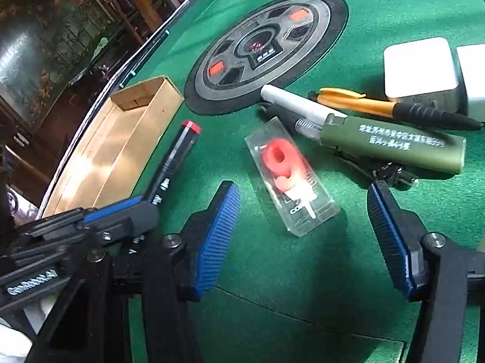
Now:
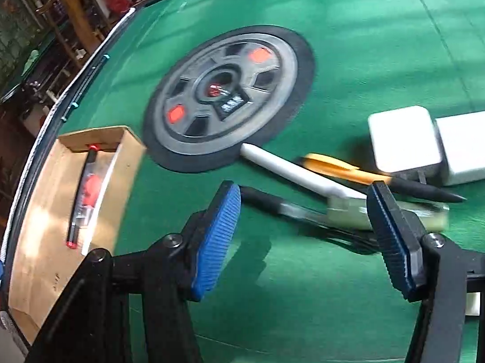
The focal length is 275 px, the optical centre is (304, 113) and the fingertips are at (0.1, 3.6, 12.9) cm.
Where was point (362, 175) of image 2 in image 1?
[369, 103]
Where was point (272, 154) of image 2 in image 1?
[290, 92]
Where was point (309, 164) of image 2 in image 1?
[322, 98]
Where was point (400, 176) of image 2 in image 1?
[408, 102]
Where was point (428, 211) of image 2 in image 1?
[439, 141]
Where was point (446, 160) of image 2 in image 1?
[464, 85]
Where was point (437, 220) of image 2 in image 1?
[451, 155]
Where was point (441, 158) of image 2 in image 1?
[458, 84]
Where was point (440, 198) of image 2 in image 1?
[453, 124]
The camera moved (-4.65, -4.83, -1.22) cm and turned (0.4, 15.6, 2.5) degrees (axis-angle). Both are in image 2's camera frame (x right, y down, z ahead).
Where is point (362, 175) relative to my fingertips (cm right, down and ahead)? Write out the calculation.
Match in image 1: (369, 103)
Lens distortion: small
With the camera's turn undone = (369, 103) rotated by (-0.4, -15.6, -2.5) degrees = (293, 104)
Parallax in y = 104 - 175 = -71 px
Pixels from centre = 104 - 113 = -9 px
Depth = (focal length * move down - pixels from centre * move ahead) / parallax = (275 * (-4.83) - (-9) * (-1.22)) / (-71) = (-1328.25 - 10.98) / (-71) = -1339.23 / (-71) = 18.9 cm
Right of the camera ≈ 4.2 cm
Down from the camera ≈ 4.4 cm
From the fingertips = (right, down, depth) - fingertips = (4.2, 4.4, 18.9) - (0.1, 3.6, 12.9) = (4.1, 0.8, 6.0) cm
If I closed now, would that point be between the fingertips? no
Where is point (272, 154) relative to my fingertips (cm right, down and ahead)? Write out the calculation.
Match in image 1: (290, 92)
Lens distortion: small
With the camera's turn undone = (290, 92) rotated by (-0.4, -15.6, -2.5) degrees = (211, 95)
Parallax in x = 211 - 272 = -61 px
Pixels from centre = 211 - 304 = -93 px
Depth = (focal length * move right - pixels from centre * move ahead) / parallax = (275 * (-4.65) - (-93) * (-1.22)) / (-61) = (-1278.75 - 113.46) / (-61) = -1392.21 / (-61) = 22.8 cm
Right of the camera = (x - centre x) * depth / focal length = (272 - 304) * 22.8 / 275 = -2.7 cm
Down from the camera = (y - centre y) * depth / focal length = (154 - 113) * 22.8 / 275 = 3.4 cm
From the fingertips = (right, down, depth) - fingertips = (-2.7, 3.4, 22.8) - (0.1, 3.6, 12.9) = (-2.8, -0.2, 9.9) cm
If I closed now, would that point be between the fingertips? no
